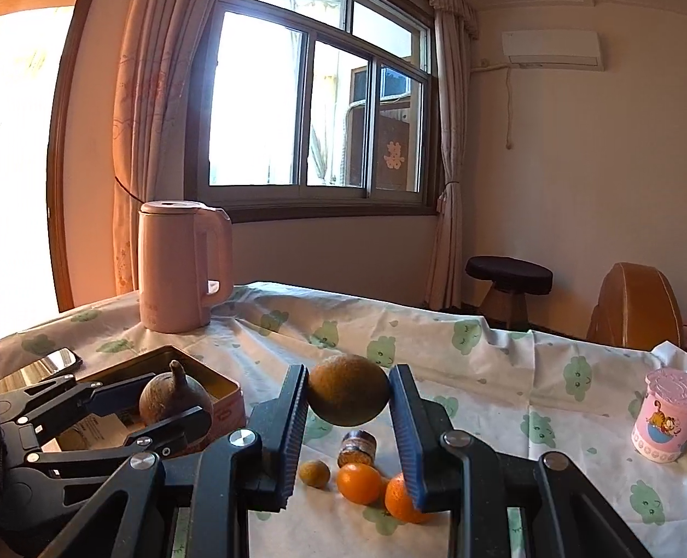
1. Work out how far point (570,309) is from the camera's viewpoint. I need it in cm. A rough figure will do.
205 cm
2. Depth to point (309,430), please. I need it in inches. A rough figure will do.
13 in
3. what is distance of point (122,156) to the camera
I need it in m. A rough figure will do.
0.89 m
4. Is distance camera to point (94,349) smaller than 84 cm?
yes
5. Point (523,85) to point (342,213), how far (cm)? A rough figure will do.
181 cm
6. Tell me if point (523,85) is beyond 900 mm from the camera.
yes
